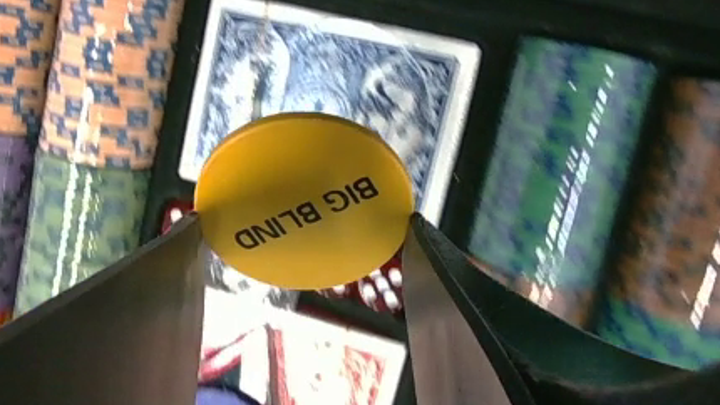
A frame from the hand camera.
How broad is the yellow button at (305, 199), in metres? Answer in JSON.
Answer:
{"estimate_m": 0.046}
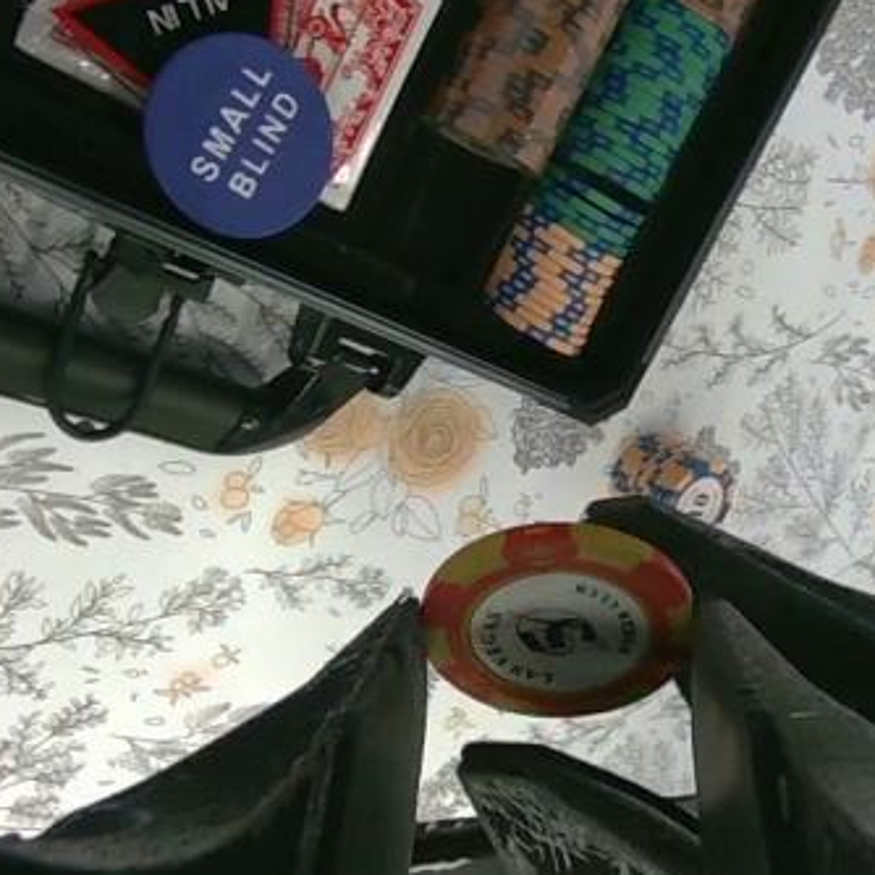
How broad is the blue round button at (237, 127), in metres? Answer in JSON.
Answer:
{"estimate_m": 0.046}
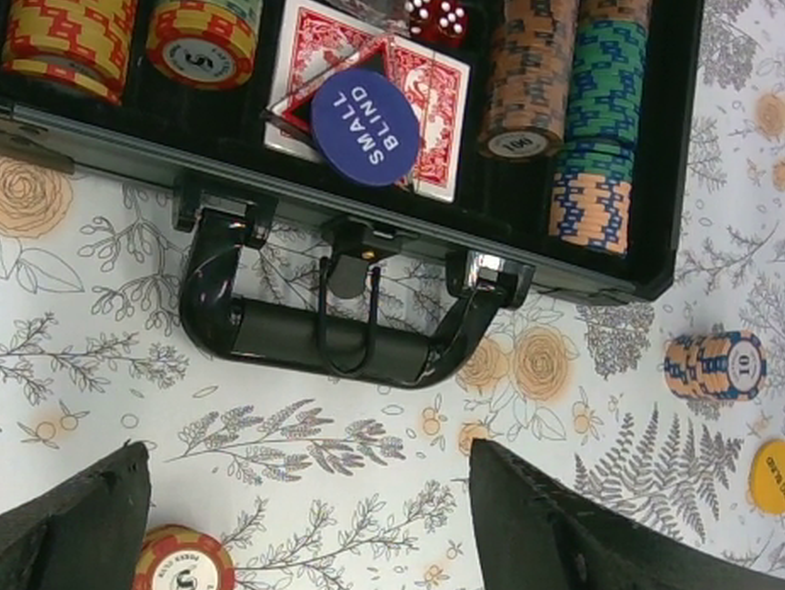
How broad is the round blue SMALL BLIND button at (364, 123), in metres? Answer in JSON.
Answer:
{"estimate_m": 0.047}
